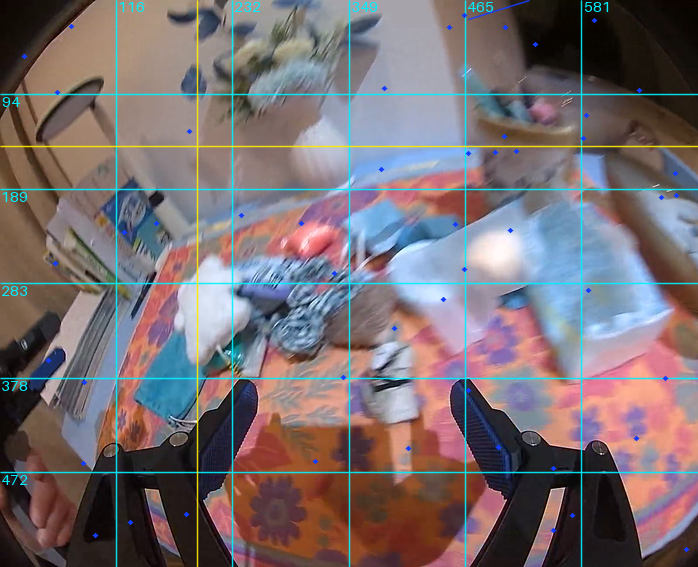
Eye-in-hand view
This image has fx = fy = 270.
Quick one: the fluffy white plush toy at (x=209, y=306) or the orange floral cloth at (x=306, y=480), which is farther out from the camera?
the fluffy white plush toy
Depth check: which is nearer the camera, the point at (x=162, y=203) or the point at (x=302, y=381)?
The point at (x=302, y=381), I think.
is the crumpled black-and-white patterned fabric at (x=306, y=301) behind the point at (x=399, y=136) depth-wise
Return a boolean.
False
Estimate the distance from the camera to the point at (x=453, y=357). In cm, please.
Estimated at 18 cm.
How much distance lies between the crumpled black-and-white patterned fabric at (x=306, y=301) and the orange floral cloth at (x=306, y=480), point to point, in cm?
Around 13 cm.
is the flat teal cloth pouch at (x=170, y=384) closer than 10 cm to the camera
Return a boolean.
False
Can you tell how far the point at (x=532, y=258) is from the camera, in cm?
Somewhere near 16 cm.
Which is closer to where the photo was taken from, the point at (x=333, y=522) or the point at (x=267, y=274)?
Going with the point at (x=333, y=522).
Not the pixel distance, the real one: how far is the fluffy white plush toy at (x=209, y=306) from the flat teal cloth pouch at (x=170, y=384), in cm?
My estimate is 12 cm.
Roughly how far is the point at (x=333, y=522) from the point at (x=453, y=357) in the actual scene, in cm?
Around 14 cm.
